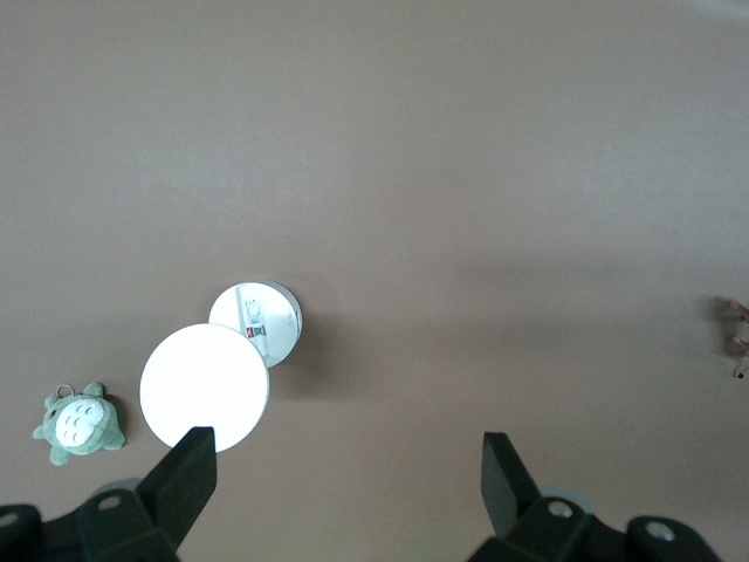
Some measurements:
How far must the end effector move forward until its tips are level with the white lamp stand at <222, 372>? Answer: 25.5 cm.
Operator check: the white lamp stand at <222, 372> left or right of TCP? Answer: Left.
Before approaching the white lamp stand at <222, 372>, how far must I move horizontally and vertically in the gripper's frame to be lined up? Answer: 13.5 cm to the left, then 4.1 cm down.
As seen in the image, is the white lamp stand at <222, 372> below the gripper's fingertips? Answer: No.
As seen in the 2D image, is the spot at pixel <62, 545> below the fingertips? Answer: Yes.
